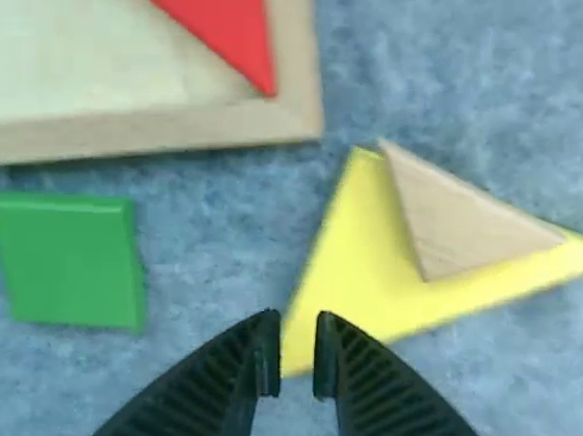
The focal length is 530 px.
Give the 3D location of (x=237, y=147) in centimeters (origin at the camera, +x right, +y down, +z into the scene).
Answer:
(-1.3, -1.7, 13.2)

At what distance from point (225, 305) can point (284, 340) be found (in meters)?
0.020

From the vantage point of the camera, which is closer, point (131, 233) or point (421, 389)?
point (421, 389)

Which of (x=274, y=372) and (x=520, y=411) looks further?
(x=520, y=411)

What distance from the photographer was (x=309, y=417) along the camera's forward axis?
164 mm

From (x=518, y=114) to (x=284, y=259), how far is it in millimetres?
68

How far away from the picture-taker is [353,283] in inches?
5.32

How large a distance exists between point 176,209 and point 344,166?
45 mm

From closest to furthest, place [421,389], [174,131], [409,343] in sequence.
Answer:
1. [421,389]
2. [174,131]
3. [409,343]

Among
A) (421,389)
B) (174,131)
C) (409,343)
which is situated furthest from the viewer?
(409,343)

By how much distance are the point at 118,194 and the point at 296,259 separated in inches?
1.92

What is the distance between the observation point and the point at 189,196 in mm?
138

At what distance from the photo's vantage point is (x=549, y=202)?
13.3 cm

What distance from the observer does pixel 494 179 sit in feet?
0.431

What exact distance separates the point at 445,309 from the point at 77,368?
0.108 m

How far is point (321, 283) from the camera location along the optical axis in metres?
0.136

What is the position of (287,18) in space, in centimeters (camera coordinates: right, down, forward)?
(-0.1, -4.1, 11.2)

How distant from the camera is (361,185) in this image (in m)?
0.126

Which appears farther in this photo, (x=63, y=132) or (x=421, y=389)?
(x=63, y=132)

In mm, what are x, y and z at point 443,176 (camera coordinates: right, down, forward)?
(34, -9, 120)

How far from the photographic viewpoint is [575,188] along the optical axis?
13.1 centimetres

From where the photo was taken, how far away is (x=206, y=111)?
0.395ft

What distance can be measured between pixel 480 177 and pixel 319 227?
0.138ft
